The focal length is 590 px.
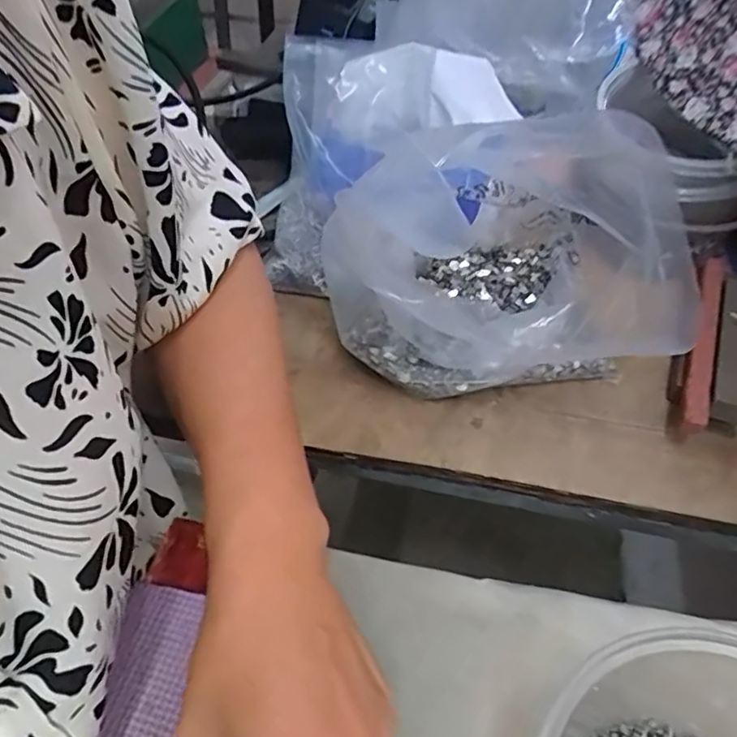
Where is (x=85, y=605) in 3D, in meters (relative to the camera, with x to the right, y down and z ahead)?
(-0.096, 0.080, 0.200)

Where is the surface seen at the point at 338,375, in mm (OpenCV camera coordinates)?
(-20, 4, 383)

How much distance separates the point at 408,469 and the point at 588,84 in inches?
10.90

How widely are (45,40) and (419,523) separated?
402 millimetres

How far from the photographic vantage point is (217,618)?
21.1 centimetres

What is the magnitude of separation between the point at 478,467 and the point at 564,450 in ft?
0.17

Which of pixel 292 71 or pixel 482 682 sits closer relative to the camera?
pixel 482 682

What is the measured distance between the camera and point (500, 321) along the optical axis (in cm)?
35.4

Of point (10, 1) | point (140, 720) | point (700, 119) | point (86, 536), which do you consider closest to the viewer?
point (10, 1)

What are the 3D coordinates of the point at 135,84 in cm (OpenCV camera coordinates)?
(-7.8, -9.5, 19.8)

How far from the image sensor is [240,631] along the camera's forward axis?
202 mm

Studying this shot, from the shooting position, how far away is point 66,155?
0.20 metres

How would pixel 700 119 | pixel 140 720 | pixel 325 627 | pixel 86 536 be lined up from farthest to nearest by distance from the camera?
1. pixel 700 119
2. pixel 140 720
3. pixel 325 627
4. pixel 86 536

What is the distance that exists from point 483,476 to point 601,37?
0.32m

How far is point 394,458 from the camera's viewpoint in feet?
1.10

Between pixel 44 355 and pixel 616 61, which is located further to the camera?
pixel 616 61

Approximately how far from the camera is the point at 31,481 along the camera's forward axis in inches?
7.13

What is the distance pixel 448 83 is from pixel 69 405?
0.29 m

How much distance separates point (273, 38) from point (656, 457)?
1812mm

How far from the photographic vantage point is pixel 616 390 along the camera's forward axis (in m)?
0.36

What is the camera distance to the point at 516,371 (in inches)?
13.04

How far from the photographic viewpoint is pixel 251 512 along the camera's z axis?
23.0cm

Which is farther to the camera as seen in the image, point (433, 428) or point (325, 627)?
point (433, 428)
